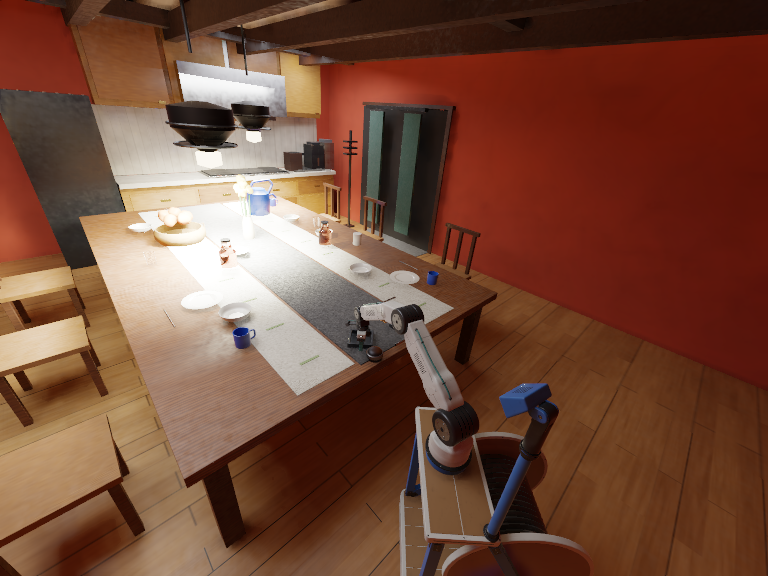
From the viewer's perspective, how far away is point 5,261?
4.062 m

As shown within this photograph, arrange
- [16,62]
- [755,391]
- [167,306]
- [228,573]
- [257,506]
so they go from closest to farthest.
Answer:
[228,573] → [257,506] → [167,306] → [755,391] → [16,62]

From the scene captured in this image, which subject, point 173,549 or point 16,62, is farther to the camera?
point 16,62

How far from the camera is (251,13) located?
8.140 ft

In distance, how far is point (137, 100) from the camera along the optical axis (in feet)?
13.233

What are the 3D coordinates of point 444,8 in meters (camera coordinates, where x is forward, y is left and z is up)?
(2.271, -0.433, 2.002)

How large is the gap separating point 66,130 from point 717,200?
6.621 m

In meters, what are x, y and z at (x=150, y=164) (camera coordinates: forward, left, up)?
(4.633, 3.411, 1.804)

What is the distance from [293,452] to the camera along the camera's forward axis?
6.884 feet

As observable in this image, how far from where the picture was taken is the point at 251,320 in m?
2.063

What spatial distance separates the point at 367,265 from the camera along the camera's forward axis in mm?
2842

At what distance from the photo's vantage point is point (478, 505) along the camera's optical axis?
110.4cm

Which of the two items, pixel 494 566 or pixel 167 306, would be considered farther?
pixel 167 306

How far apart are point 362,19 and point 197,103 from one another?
1657 millimetres

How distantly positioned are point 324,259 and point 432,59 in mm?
3476

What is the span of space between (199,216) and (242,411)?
10.434ft

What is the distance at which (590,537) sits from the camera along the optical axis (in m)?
1.786

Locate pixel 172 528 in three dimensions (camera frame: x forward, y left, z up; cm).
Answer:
(167.9, 112.0, -127.3)

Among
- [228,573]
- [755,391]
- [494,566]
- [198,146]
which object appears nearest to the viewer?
[494,566]

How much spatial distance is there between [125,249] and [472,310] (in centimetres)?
310.2

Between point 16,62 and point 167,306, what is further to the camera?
point 16,62

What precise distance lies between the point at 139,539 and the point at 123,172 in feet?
15.506

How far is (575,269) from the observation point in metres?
3.862
